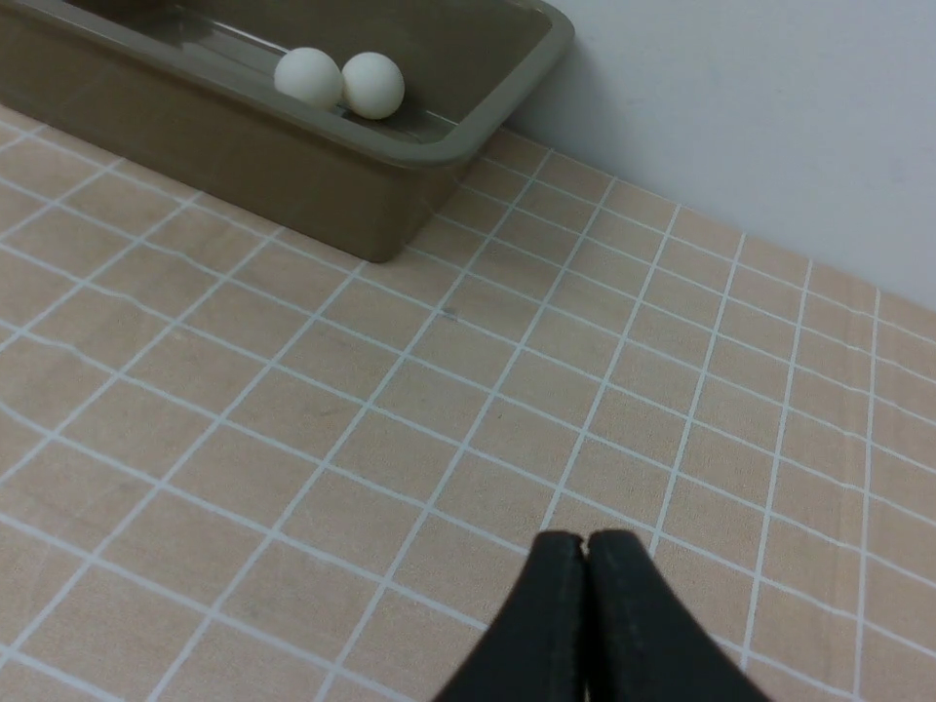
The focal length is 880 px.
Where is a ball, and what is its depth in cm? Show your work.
Position in the image: (374, 89)
Edges: (344, 86), (404, 86)
Span in pixels = 404 − 344 = 60 px
Physical span ≈ 3.7 cm
Distance from the camera = focal length × physical span / span in pixels = 880 × 3.7 / 60 = 54.3 cm
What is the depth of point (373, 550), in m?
0.356
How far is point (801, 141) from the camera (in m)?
0.567
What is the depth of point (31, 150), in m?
0.471
